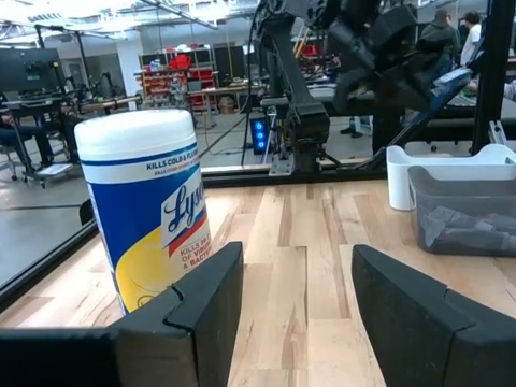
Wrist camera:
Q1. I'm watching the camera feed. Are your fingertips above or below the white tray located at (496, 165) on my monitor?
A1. Below

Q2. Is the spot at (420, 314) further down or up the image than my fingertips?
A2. Down

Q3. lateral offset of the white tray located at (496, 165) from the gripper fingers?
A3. Right 26.0 centimeters

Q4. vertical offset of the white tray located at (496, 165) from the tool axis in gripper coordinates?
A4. Down 4.9 centimeters

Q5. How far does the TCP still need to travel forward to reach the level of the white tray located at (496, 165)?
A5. 30.0 centimeters

